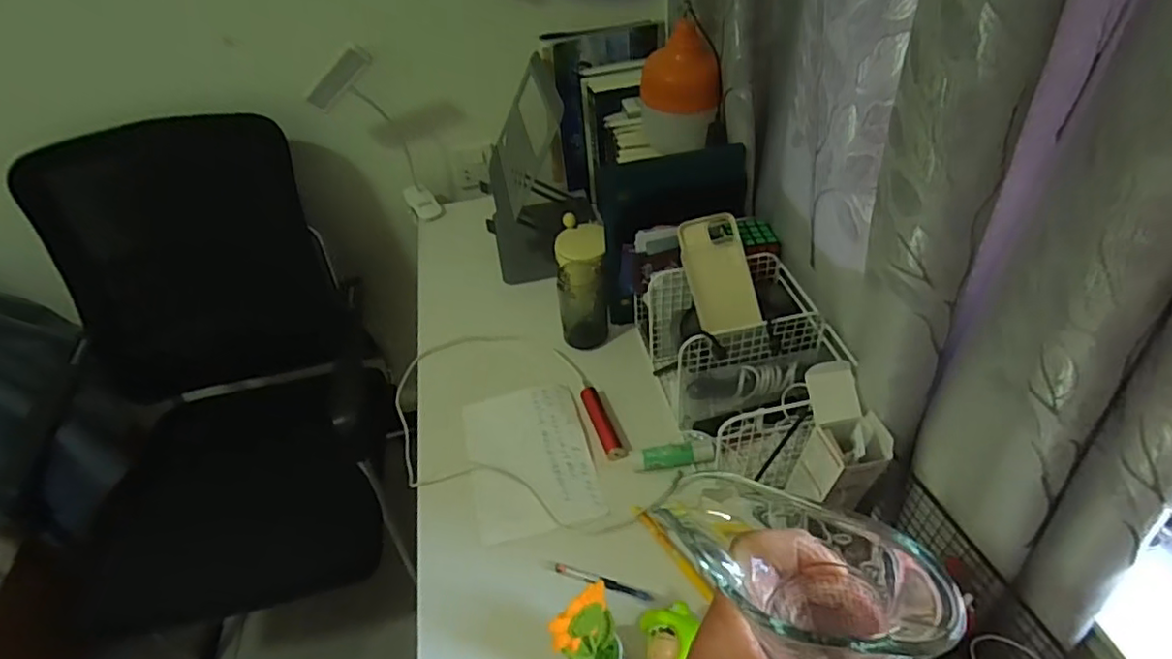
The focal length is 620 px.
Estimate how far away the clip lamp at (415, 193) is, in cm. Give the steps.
Endpoints: (319, 80), (443, 212)
Physical size ≈ 32.8 cm
Size in pixels = sqrt((443 - 319)^2 + (212 - 80)^2) = 181 px
Distance = focal length * physical size / size in pixels = 620 * 32.8 / 181 = 112.4 cm
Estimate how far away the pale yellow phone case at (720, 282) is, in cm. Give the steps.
Endpoints: (702, 217), (733, 332)
Physical size ≈ 14.6 cm
Size in pixels = sqrt((733 - 702)^2 + (332 - 217)^2) = 119 px
Distance = focal length * physical size / size in pixels = 620 * 14.6 / 119 = 76.1 cm
